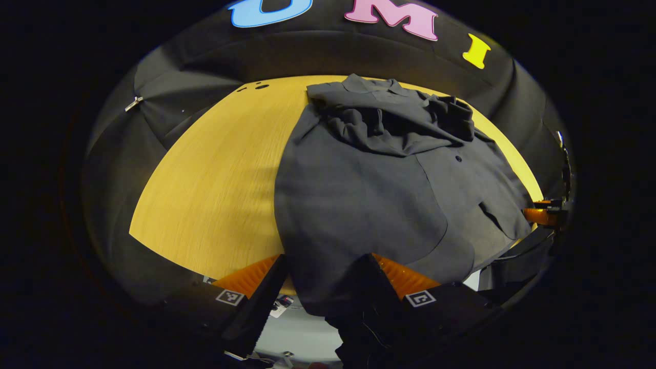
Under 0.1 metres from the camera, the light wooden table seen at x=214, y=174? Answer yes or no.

No

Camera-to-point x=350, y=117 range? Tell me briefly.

Depth: 0.215 metres.

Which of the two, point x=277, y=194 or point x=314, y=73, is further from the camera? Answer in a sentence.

Point x=314, y=73 is the farther one.

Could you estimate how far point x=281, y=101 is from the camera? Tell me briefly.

0.356 metres, roughly.

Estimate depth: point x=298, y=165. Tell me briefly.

0.201 metres.

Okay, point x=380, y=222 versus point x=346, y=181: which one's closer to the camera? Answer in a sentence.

Point x=380, y=222 is in front.

